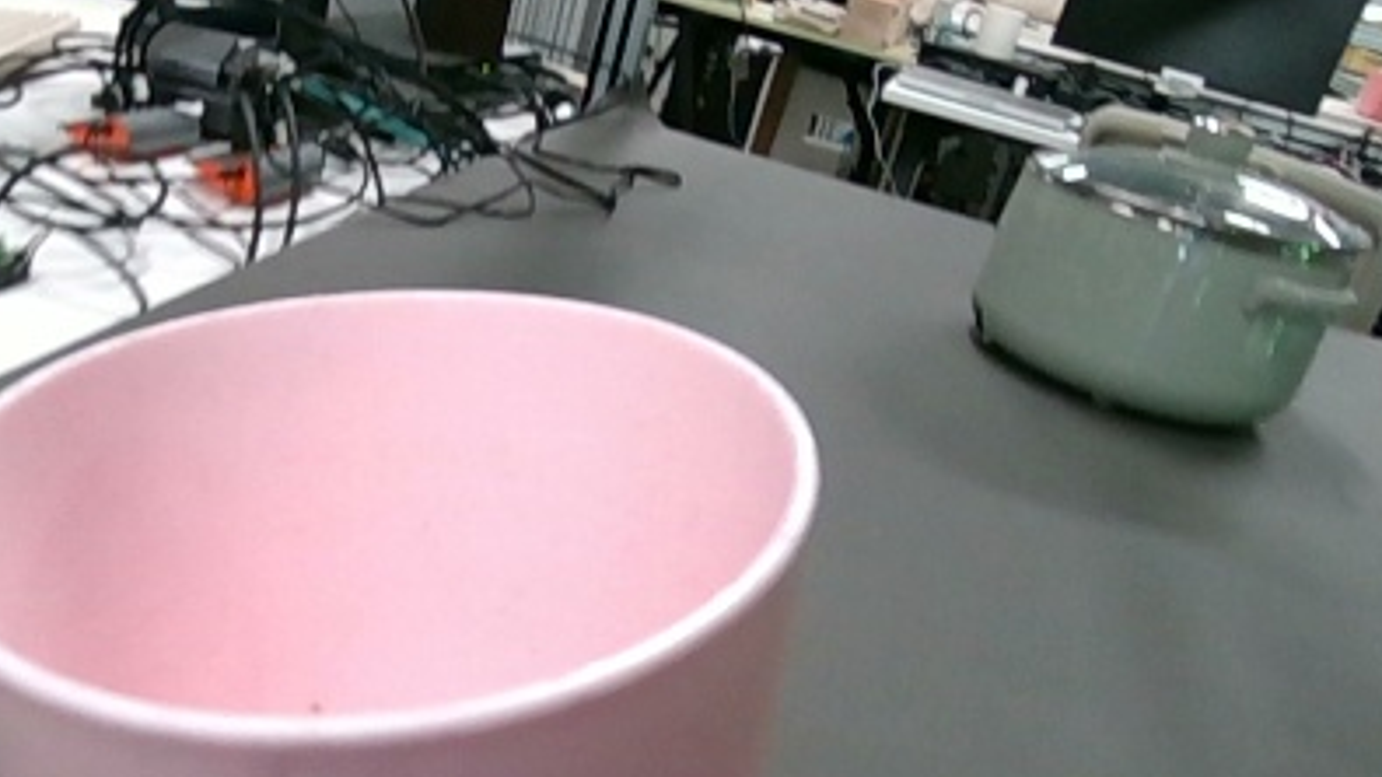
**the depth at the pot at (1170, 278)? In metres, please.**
About 0.903 metres.

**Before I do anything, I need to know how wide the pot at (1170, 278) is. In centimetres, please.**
About 22.9 centimetres.

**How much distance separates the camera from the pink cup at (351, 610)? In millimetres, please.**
About 145 millimetres.

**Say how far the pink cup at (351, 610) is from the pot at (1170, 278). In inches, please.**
About 35.6 inches.

